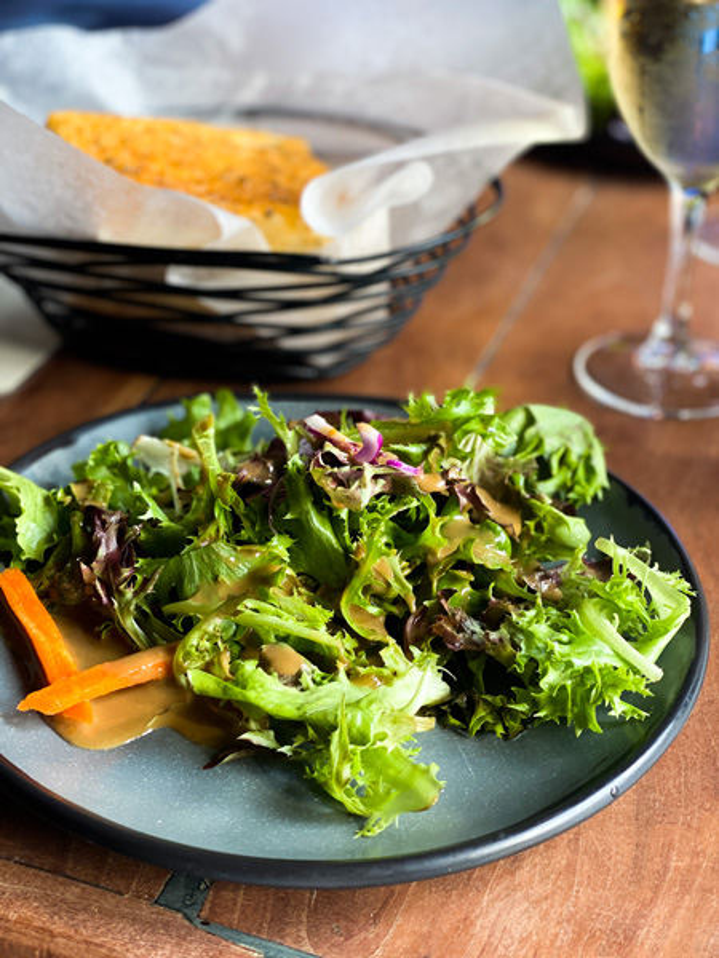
approx. length of the wine glass stem at (676, 283) - 8 cm
camera-nearest of the orange carrot at (101, 680) and the golden brown crust at (206, 165) - the orange carrot
